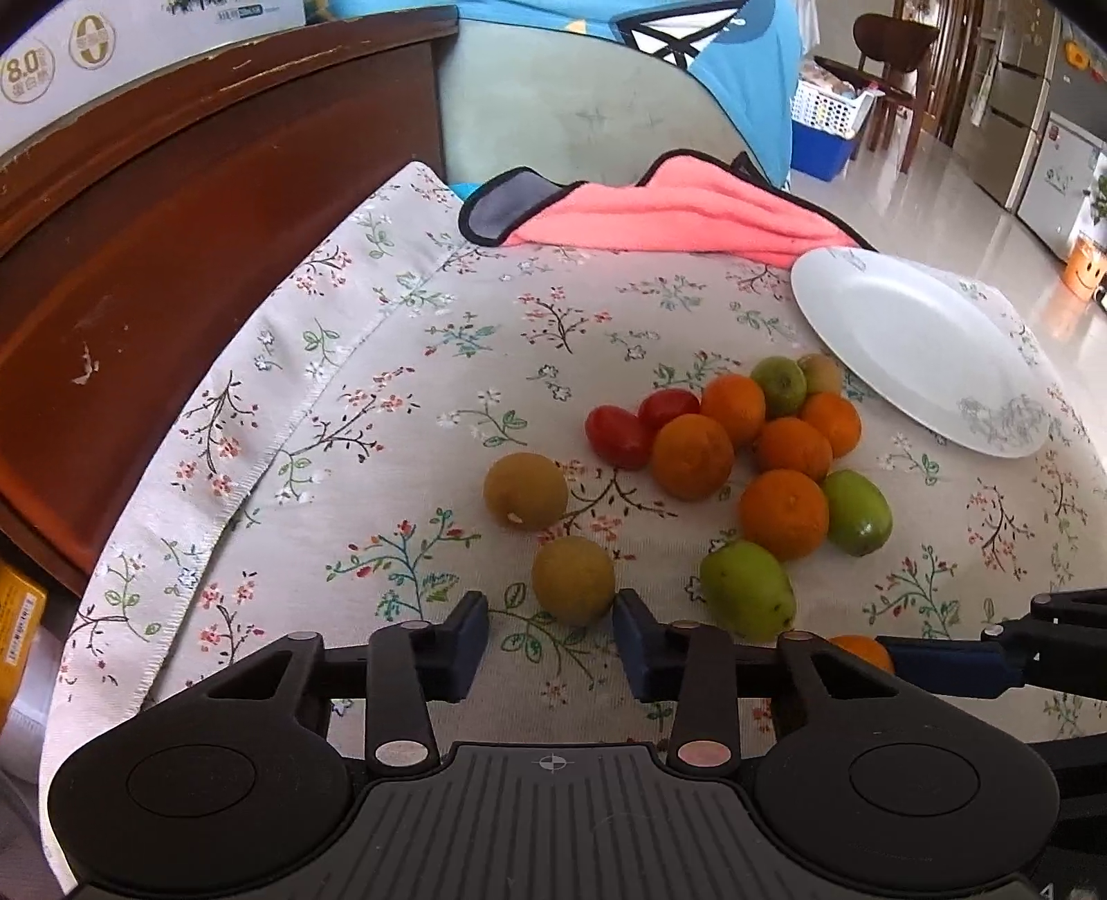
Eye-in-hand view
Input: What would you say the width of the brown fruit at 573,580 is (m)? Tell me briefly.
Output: For the brown fruit at 573,580, the width is 0.026 meters.
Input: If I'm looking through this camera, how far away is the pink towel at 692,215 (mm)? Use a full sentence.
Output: Seen from the camera, the pink towel at 692,215 lies at a depth of 321 millimeters.
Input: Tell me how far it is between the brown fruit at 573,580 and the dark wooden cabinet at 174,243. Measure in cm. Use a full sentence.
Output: The distance from the brown fruit at 573,580 to the dark wooden cabinet at 174,243 is 22.7 centimeters.
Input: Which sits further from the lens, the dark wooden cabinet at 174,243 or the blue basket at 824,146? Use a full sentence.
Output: Seen from the camera, of the blue basket at 824,146 and the dark wooden cabinet at 174,243 the further one is the blue basket.
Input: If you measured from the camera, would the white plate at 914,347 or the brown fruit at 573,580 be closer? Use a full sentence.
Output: In the comparison between the white plate at 914,347 and the brown fruit at 573,580, the closer to the camera is the brown fruit.
